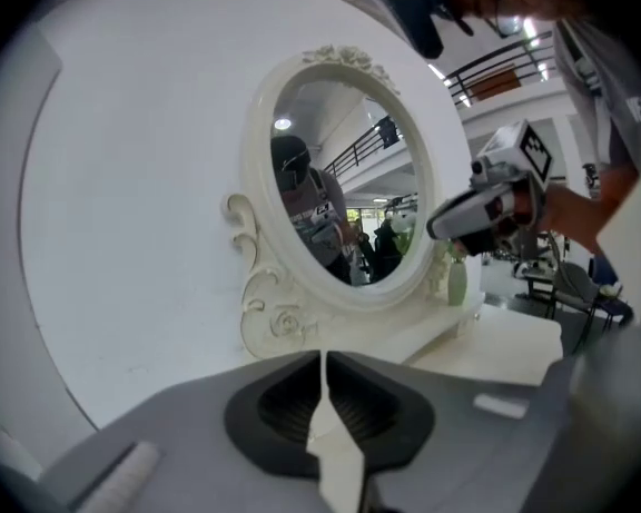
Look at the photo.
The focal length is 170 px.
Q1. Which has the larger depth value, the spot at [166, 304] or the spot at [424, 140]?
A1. The spot at [424, 140].

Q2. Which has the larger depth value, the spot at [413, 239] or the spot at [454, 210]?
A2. The spot at [413, 239].

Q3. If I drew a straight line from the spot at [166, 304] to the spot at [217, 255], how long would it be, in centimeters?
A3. Best guess: 14.7 centimeters.

